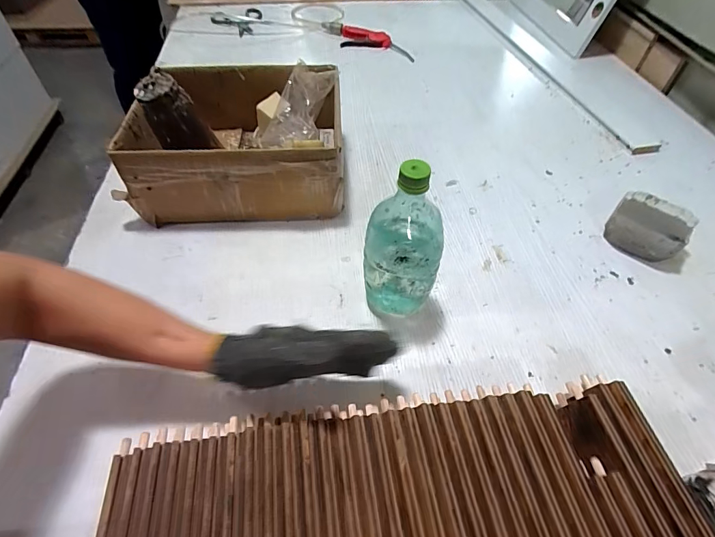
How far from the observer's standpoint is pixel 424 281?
0.462 meters

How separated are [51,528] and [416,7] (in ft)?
4.714

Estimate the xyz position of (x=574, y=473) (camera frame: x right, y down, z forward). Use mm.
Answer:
(197, 185, 347)

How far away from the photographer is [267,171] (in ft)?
1.812

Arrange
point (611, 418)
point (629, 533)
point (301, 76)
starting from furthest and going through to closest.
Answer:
point (301, 76) → point (611, 418) → point (629, 533)

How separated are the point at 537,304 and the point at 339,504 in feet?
1.179

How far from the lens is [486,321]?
1.677 ft

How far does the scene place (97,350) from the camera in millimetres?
366

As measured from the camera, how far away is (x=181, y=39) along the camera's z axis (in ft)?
3.598

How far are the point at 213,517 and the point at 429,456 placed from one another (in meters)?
0.193

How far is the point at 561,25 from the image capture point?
3.476 ft

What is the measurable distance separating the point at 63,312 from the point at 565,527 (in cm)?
47.4

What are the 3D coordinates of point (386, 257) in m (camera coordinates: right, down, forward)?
(0.032, -0.012, 0.437)

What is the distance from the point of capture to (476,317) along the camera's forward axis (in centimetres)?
51.6

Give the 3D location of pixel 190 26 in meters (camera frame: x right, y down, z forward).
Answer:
(-0.471, -0.683, 1.113)

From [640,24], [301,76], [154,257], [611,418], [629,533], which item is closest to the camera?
[629,533]

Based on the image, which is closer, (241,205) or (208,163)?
(208,163)

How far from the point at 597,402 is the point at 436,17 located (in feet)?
3.702

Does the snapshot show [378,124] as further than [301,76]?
Yes

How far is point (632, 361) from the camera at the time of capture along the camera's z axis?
476 millimetres

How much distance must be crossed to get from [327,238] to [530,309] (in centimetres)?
30.5

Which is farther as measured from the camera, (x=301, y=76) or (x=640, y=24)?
(x=640, y=24)

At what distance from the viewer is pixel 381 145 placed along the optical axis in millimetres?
786
